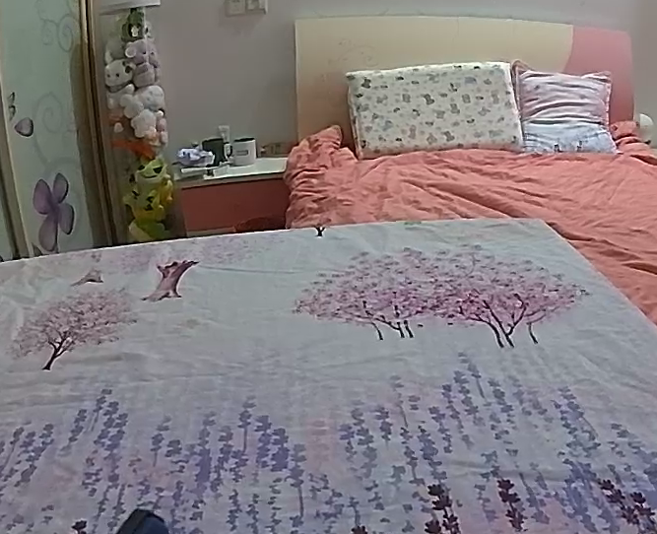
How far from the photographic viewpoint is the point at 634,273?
119.2 centimetres

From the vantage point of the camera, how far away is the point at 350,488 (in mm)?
308

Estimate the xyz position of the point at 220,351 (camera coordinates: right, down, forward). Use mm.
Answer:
(-83, 62, 455)

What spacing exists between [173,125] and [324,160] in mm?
787

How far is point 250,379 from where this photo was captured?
1.364ft

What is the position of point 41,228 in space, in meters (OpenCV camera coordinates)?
(-0.963, -0.155, 1.873)

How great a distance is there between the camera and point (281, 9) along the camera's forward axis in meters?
2.326

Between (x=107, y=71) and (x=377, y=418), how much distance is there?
86.77 inches

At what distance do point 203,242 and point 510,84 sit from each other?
1962 mm

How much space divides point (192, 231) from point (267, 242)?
1682mm

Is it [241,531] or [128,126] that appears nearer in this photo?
[241,531]

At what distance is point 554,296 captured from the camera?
1.670ft

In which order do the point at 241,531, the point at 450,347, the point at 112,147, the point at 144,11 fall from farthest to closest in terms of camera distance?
the point at 112,147
the point at 144,11
the point at 450,347
the point at 241,531

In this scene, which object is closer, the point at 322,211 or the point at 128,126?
the point at 322,211

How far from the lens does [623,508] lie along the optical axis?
10.58 inches

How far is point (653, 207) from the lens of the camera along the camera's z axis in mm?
1628

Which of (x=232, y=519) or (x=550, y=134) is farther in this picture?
(x=550, y=134)

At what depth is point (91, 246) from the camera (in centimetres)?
233.9

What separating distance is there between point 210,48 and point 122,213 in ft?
2.507

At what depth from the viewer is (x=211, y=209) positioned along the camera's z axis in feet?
7.420

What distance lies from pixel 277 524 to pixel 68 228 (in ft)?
6.857

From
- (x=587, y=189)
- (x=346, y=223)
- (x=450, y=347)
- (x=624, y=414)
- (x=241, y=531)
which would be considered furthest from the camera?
(x=587, y=189)

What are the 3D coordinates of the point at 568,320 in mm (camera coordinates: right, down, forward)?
(194, 41, 464)
